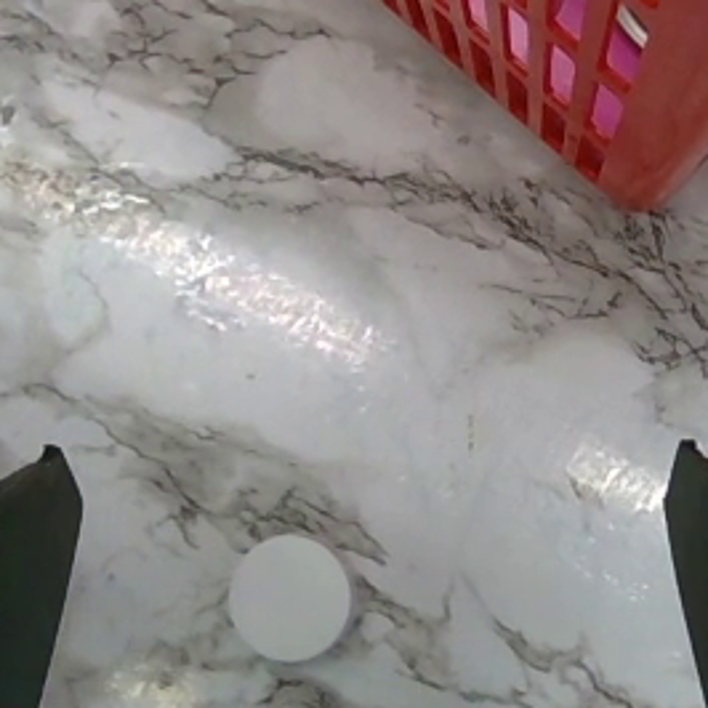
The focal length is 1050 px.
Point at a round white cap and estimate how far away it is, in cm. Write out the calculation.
Position in the image: (288, 600)
Edge pixels: (291, 536), (291, 661)
Size in the image = 661 - 536 = 125 px
Real size ≈ 3.8 cm
Depth = focal length · real size / size in the image = 1050 · 3.8 / 125 = 31.9 cm
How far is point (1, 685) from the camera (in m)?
0.122
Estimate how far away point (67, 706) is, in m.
0.336
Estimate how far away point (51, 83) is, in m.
0.374
